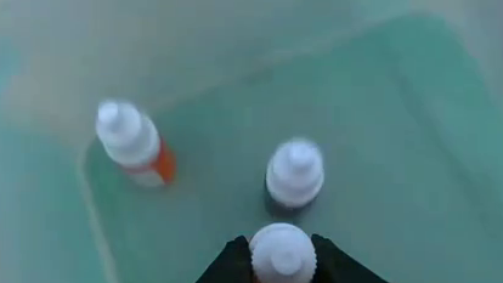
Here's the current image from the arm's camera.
**What's the depth of the small bottle at <135, 147> in this frame?
[A] 3.3 cm
[B] 11.6 cm
[C] 6.2 cm**
B

**I'm wondering whether the small bottle at <135, 147> is less wide than 3 cm.
[A] No
[B] Yes**
B

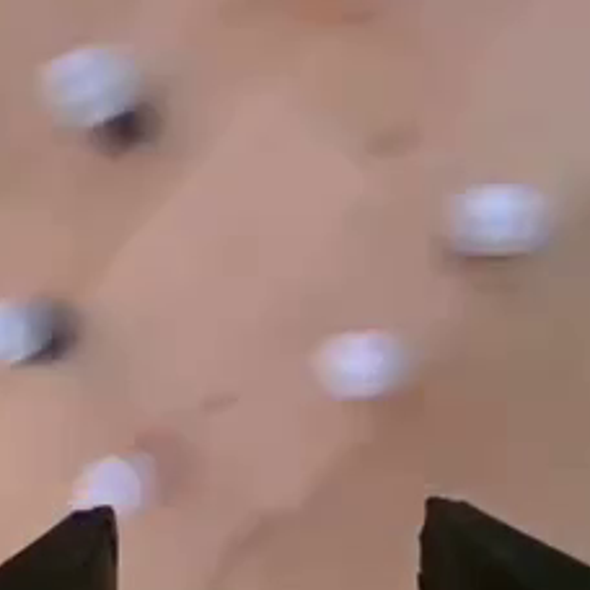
**What's the depth of the white cap at <500, 213> in this frame?
[A] 35.6 cm
[B] 23.5 cm**
B

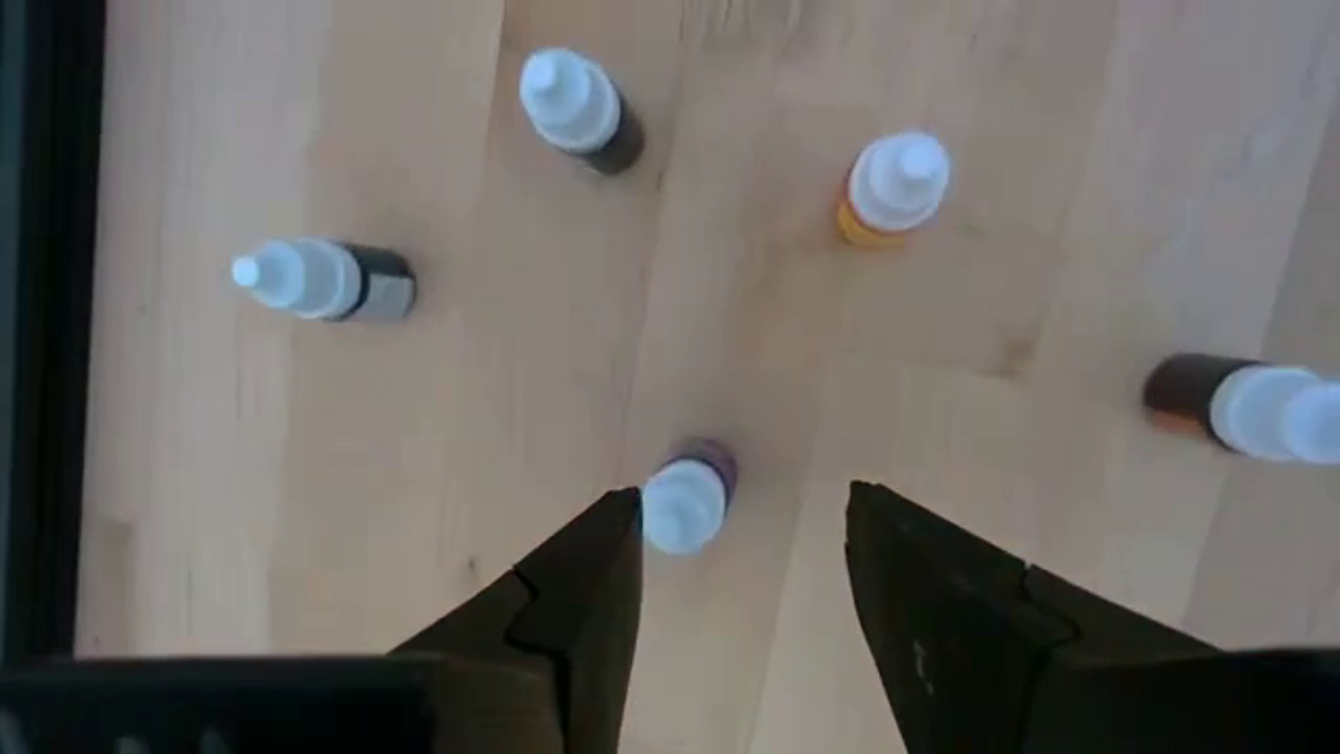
**What's the depth of the white cap at <570, 95> in this frame?
[A] 19.4 cm
[B] 12.8 cm**
B

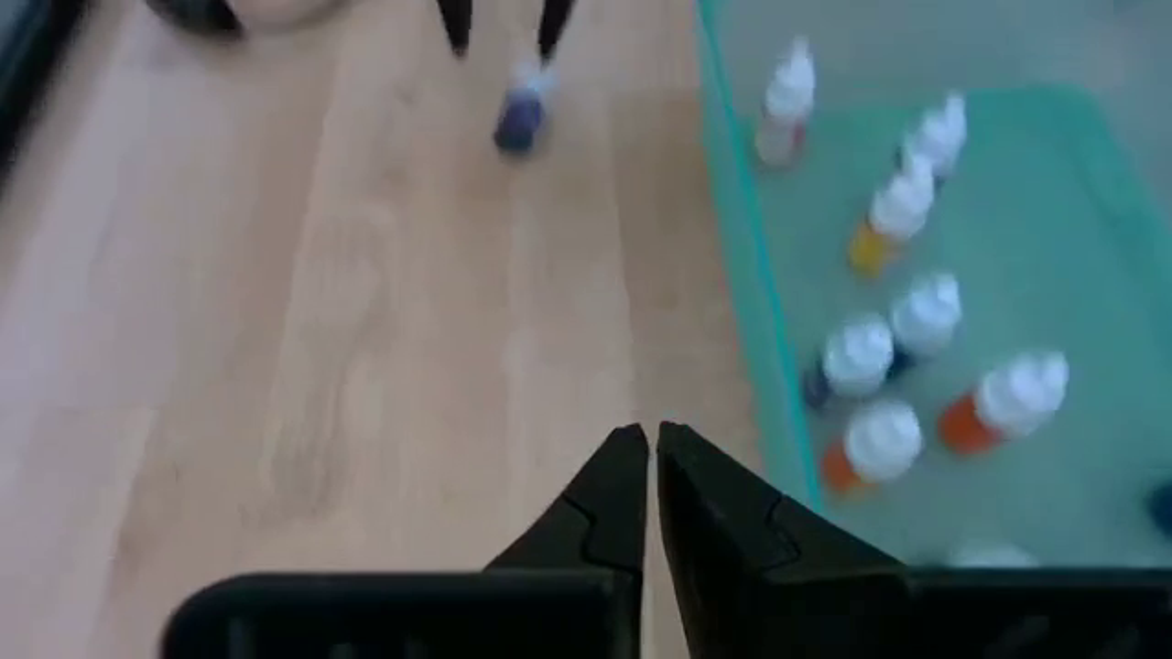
**What's the depth of the small bottle at <998, 412> in this frame?
[A] 17.0 cm
[B] 8.8 cm**
A

